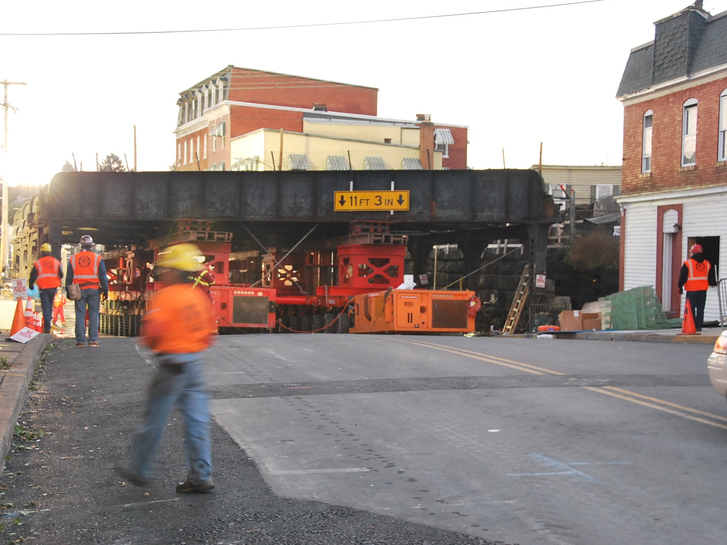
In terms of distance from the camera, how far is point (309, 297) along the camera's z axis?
28.9 meters

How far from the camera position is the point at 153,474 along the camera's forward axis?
252 inches

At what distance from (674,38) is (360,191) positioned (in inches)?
436

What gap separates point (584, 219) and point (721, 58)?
652 inches

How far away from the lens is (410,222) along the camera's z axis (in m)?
29.8

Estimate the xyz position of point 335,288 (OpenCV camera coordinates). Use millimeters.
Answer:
(-942, 526, 28378)

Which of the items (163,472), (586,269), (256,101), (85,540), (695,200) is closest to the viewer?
(85,540)

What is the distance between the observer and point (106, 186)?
1142 inches

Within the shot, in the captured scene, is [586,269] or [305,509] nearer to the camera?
[305,509]

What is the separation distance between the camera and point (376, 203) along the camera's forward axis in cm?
2929

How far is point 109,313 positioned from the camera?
130ft

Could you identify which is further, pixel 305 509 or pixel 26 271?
pixel 26 271

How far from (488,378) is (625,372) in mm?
2126

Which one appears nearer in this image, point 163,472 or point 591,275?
point 163,472

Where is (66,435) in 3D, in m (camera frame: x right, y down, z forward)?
(-2.74, 1.50, 7.87)

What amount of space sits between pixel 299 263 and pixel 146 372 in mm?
22483

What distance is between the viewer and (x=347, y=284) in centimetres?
2834

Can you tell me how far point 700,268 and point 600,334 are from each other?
3545mm

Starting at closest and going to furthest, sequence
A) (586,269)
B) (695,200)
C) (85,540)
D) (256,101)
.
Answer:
(85,540) < (695,200) < (586,269) < (256,101)

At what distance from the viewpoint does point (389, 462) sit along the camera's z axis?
22.2 ft

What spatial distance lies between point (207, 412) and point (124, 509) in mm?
863

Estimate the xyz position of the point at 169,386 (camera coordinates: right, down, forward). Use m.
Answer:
(-1.32, 0.77, 5.79)

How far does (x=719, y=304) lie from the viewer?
19.9 m
